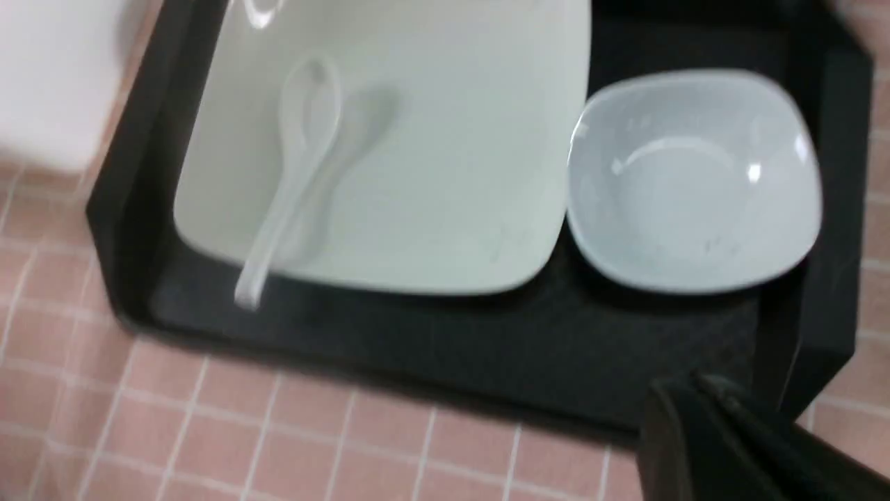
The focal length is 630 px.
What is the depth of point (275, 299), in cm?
38.8
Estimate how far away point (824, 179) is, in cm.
33.5
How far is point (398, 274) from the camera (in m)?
0.36
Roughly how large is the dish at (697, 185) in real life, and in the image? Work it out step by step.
Physical span: about 12.7 cm
Edges: (570, 181), (820, 181)
Span in pixels = 820 - 570 = 250 px
